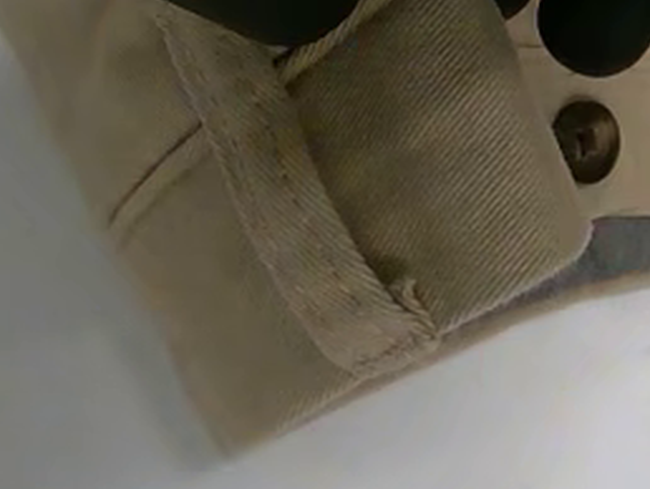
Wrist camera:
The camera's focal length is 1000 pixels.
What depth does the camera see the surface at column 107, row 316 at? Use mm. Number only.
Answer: 180
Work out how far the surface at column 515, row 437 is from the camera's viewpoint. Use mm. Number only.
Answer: 208
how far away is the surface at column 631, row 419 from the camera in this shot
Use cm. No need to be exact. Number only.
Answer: 22
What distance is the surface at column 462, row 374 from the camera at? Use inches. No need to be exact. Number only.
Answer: 8
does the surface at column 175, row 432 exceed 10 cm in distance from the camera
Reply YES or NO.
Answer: YES
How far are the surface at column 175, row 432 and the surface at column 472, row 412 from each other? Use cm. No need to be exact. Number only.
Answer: 6
